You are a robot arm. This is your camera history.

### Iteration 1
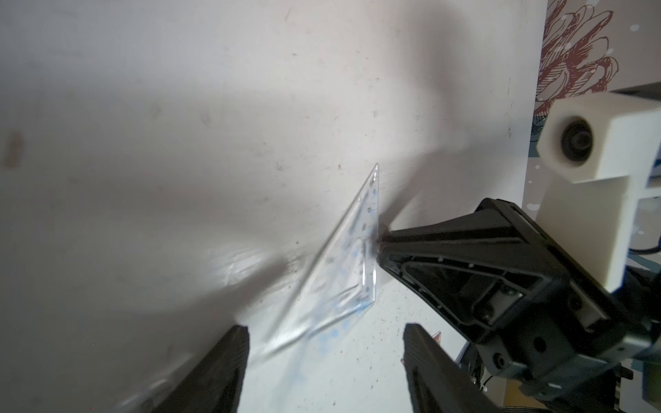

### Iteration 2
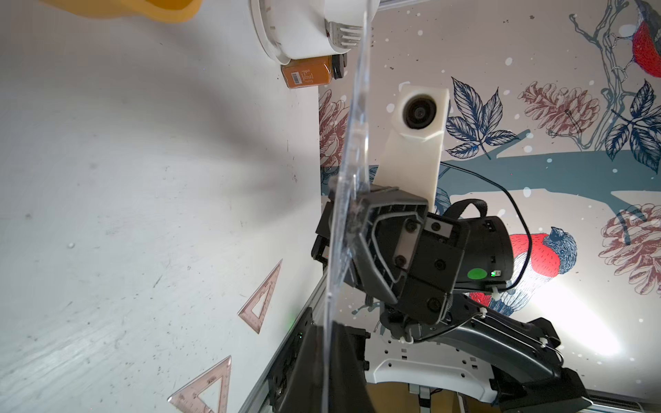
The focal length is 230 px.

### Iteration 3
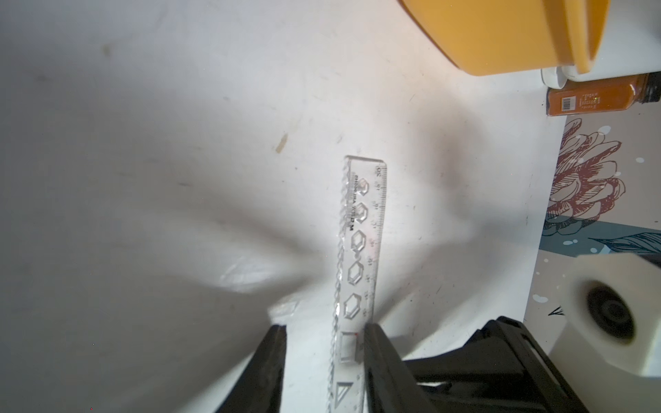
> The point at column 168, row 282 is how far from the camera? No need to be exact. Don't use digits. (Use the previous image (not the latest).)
twenty centimetres
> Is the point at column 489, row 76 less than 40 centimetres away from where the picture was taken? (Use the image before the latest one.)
no
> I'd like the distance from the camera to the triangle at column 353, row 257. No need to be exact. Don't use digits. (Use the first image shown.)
fourteen centimetres
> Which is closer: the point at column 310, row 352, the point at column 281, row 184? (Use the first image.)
the point at column 281, row 184
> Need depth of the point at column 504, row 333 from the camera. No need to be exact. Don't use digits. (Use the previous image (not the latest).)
twenty-nine centimetres
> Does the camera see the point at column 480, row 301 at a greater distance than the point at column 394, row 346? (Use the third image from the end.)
no
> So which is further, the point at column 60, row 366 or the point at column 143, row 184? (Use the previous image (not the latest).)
the point at column 143, row 184
